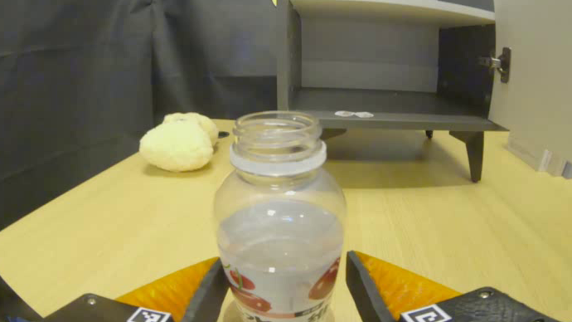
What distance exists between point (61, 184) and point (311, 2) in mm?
994

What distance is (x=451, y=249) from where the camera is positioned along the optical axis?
0.301 meters

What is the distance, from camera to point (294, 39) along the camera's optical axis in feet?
1.484

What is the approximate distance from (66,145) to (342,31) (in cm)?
99.2

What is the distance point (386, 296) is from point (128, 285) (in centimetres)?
28.9

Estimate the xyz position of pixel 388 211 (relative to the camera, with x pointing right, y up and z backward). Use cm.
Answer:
(16.6, -9.8, -40.6)

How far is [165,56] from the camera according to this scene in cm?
103.7

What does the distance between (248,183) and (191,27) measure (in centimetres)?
116.9

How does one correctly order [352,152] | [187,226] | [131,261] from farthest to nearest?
[352,152] → [187,226] → [131,261]

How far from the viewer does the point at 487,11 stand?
28.5 centimetres

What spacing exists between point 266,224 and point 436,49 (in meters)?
0.721

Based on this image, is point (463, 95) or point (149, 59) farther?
point (149, 59)

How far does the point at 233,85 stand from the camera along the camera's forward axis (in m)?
1.068

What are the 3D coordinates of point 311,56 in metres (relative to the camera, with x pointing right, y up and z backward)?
(0.066, 0.297, -0.620)

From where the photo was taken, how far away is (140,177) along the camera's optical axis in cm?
51.3

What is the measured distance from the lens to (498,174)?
0.466 metres

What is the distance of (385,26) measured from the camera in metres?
0.560

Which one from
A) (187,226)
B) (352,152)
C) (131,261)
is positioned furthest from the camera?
(352,152)

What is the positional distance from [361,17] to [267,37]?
0.612m

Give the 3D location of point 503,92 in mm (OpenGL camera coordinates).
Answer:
(372, 110, -324)

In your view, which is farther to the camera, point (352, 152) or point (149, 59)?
point (149, 59)

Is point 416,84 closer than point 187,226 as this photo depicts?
No

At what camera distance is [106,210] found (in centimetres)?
38.7
